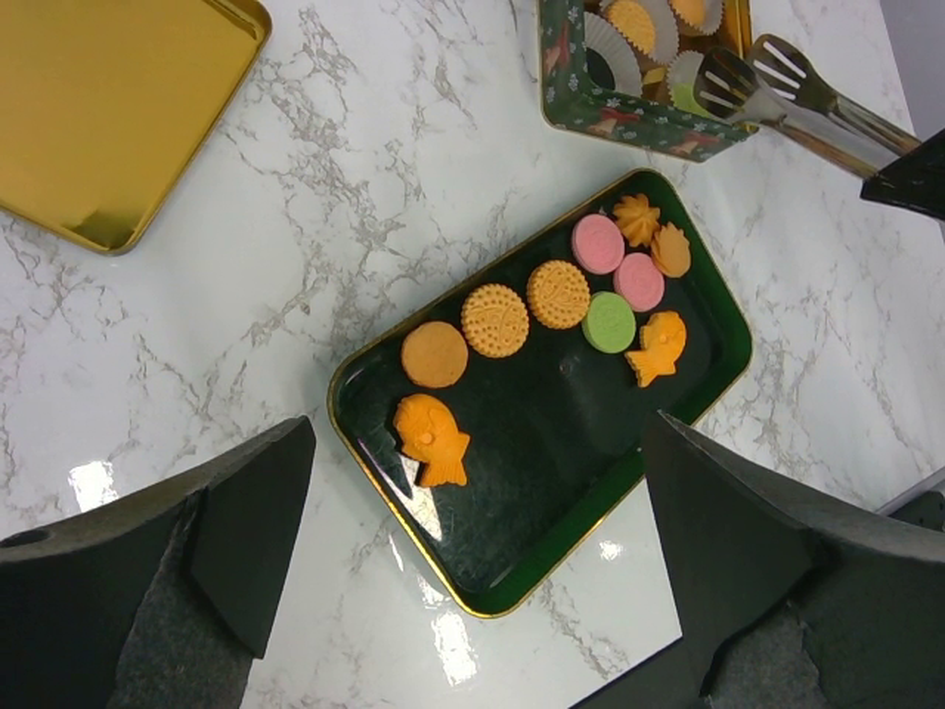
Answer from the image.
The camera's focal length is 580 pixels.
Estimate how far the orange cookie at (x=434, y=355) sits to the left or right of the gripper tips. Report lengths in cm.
2.6 centimeters left.
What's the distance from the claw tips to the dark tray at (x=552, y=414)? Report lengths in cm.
Roughly 25.5 centimeters.
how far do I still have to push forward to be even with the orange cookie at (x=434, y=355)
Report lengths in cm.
Roughly 14.7 centimeters.
